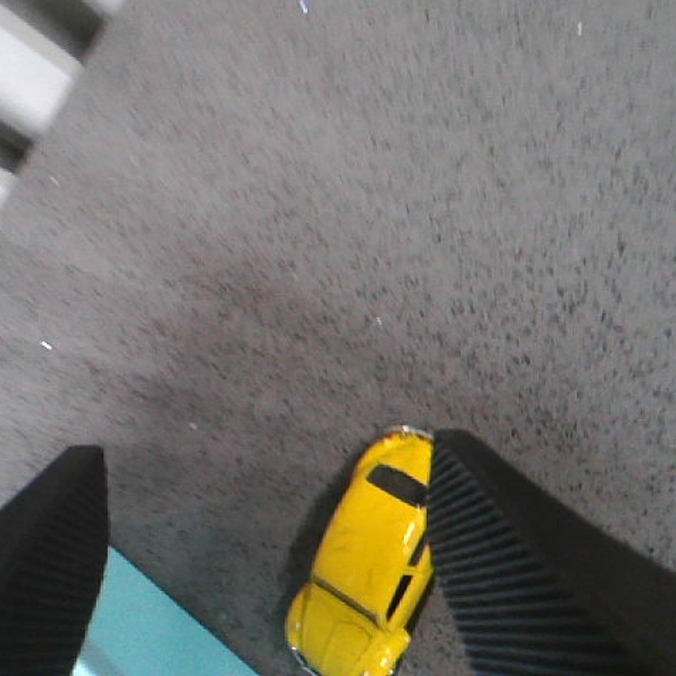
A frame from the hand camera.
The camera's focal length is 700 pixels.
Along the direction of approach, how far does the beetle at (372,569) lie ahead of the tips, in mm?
129mm.

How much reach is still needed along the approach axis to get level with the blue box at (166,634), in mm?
148mm.

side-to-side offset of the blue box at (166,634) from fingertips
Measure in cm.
5cm to the left.

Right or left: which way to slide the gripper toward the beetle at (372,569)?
Right.

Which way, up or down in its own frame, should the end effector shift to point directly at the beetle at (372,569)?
Down.

